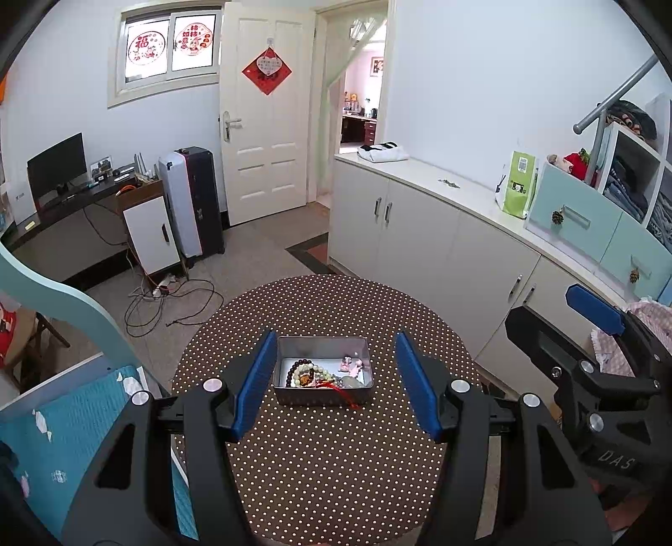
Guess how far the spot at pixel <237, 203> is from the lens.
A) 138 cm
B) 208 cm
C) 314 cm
B
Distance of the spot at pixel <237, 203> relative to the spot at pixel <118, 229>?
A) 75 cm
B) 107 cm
B
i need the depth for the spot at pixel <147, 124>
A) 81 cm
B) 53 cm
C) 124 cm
C
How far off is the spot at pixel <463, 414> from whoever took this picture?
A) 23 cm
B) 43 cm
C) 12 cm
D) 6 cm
D
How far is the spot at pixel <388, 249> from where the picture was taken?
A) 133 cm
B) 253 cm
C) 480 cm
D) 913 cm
A
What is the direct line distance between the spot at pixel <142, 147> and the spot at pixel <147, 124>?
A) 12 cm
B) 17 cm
B
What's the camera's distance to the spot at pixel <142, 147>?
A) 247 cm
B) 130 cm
B
